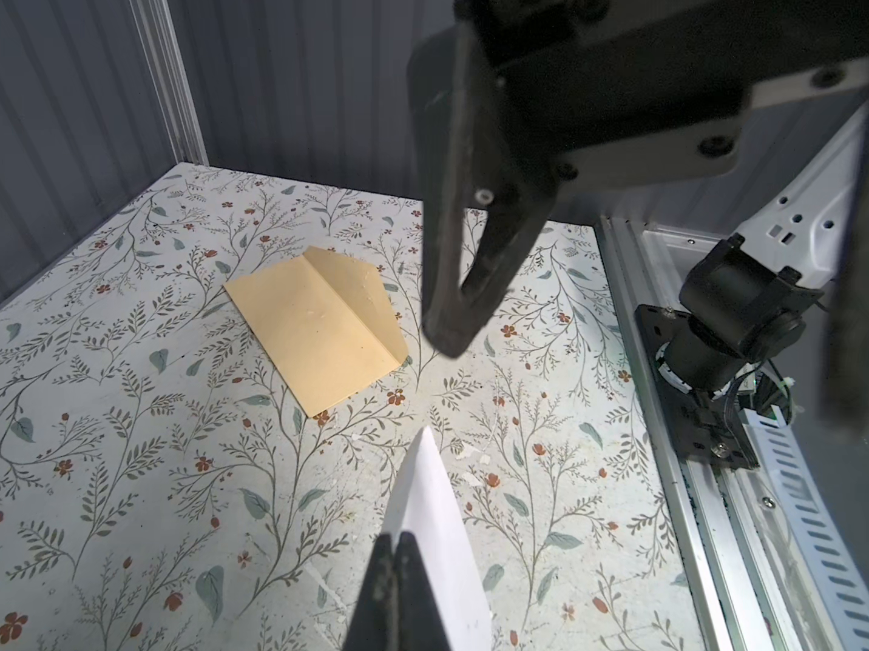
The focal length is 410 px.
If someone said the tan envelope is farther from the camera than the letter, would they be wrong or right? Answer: Right
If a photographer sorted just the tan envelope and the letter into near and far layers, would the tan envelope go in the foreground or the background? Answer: The background
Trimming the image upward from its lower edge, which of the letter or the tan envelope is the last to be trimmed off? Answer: The tan envelope
